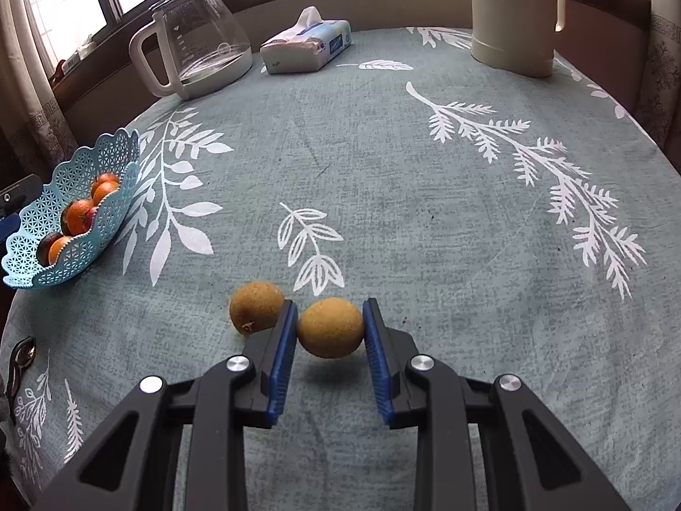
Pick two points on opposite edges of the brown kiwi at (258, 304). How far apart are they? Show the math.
True size ≈ 2.8 cm
Endpoints: (229, 315), (284, 296)
Apparent size = √((284 - 229)² + (315 - 296)²) = 58 px
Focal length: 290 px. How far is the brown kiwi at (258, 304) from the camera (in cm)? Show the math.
Distance = focal length · true size / apparent size = 290 · 2.8 / 58 = 14.0 cm
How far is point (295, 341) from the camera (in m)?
0.107
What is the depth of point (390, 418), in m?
0.064
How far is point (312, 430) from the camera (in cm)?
10.1
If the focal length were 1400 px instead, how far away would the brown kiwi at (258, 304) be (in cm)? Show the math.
Distance = focal length · true size / apparent size = 1400 · 2.8 / 58 = 67.6 cm
